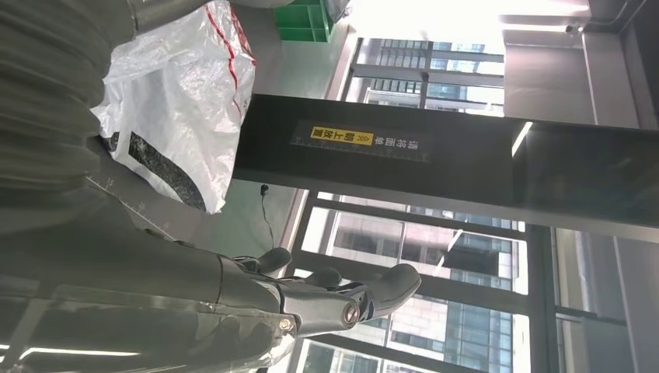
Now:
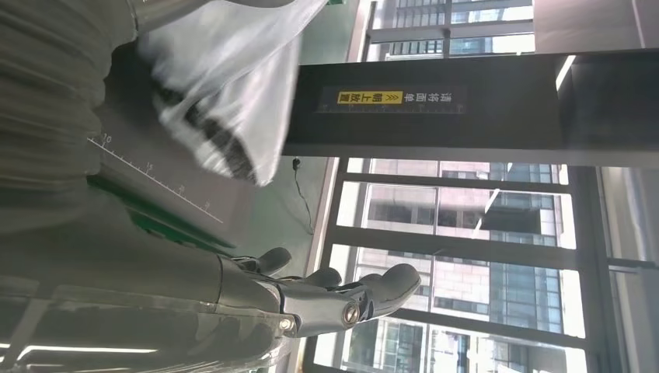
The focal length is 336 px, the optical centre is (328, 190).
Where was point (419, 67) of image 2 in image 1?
[392, 114]
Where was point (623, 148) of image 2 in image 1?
[566, 213]
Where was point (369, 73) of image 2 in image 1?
[344, 113]
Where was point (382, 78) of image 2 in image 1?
[356, 119]
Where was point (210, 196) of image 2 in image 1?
[169, 216]
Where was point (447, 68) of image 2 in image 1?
[417, 118]
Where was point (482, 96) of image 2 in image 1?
[447, 148]
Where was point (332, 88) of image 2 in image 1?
[307, 123]
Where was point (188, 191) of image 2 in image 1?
[146, 210]
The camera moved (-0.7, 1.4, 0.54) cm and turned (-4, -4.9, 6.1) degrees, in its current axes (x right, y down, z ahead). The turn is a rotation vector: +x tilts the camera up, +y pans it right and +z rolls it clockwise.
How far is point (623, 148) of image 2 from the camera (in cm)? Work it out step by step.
Match in image 1: (566, 213)
Lens distortion: small
Corrected for the turn = (566, 213) rotated by (4, 4.9, -6.1) degrees = (612, 162)
Shift in y = 162 - 148 = 14 px
Pixels from centre = 162 - 190 = -28 px
Depth = (focal length * move down - pixels from centre * move ahead) / shift = (336 * 1.4 - (-28) * 0.54) / 14 = (470.4 - (-15.12)) / 14 = 485.52 / 14 = 34.7 cm
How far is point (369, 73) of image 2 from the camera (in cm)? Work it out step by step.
Match in image 1: (344, 113)
Lens distortion: small
Corrected for the turn = (344, 113) rotated by (4, 4.9, -6.1) degrees = (364, 84)
Shift in y = 84 - 73 = 11 px
Pixels from centre = 84 - 190 = -106 px
Depth = (focal length * move down - pixels from centre * move ahead) / shift = (336 * 1.4 - (-106) * 0.54) / 11 = (470.4 - (-57.24)) / 11 = 527.64 / 11 = 48.0 cm
